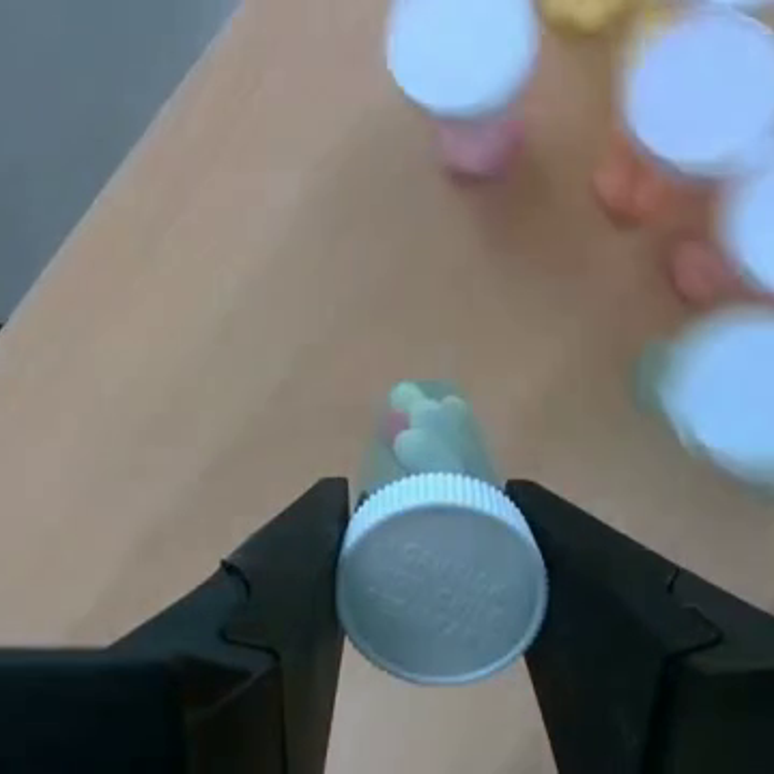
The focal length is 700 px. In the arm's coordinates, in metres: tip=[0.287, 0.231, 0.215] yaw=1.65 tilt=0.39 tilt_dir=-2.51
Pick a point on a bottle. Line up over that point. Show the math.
Bottle: pixel (435, 570)
Spot straight below the gripper: (438, 513)
Error right in the picture ≈ 0.004 m
Error up in the picture ≈ -0.002 m
Picture right, in the arm's axes = (cos(yaw), sin(yaw)) = (cos(1.65), sin(1.65)) = (-0.079, 0.997)
Picture up, in the arm's axes = (-sin(yaw), cos(yaw)) = (-0.997, -0.079)
Move = error right × picture right + error up × picture up = 0.004 × (-0.079, 0.997) + (-0.002) × (-0.997, -0.079) = (0.002, 0.004) m
New position = tip + move = (0.287, 0.231) + (0.002, 0.004) = (0.289, 0.235) m
Distance to move = √(0.002² + 0.004²) = 0.004 m
Lined up before moving (within 0.02 m)? 0.004 < 0.02, so yes
